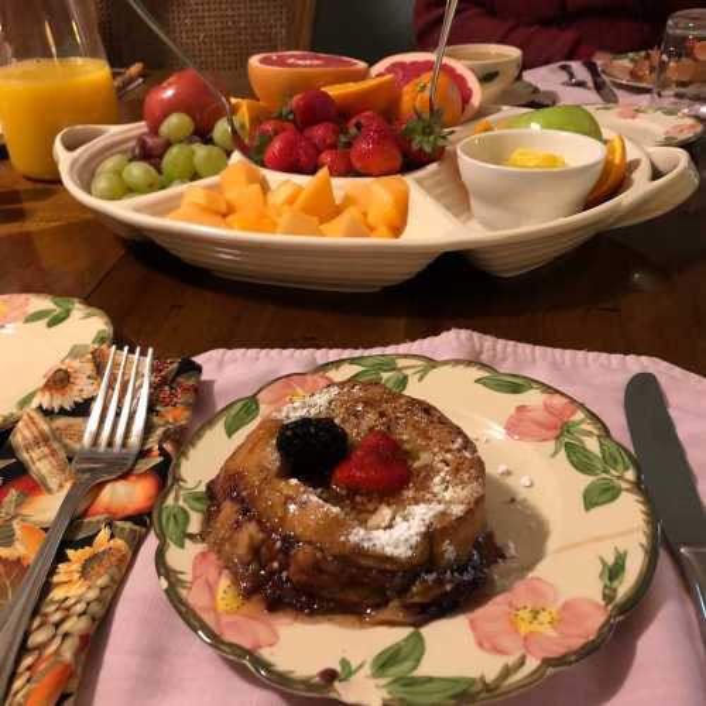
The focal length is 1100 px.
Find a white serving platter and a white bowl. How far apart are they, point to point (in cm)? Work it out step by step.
White serving platter: at (366, 256), depth ≈ 69.1 cm
White bowl: at (528, 182), depth ≈ 73.8 cm
Gap across the image ≈ 12.1 cm
Depth gap = 73.8 - 69.1 = 4.7 cm
Distance = √(gap across the image² + depth gap²) = √(12.1² + 4.7²) = 13.0 cm
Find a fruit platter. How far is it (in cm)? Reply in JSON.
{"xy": [360, 175], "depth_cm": 82.6}
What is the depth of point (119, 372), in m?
0.619
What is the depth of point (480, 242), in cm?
68.8
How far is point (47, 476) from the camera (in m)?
0.565
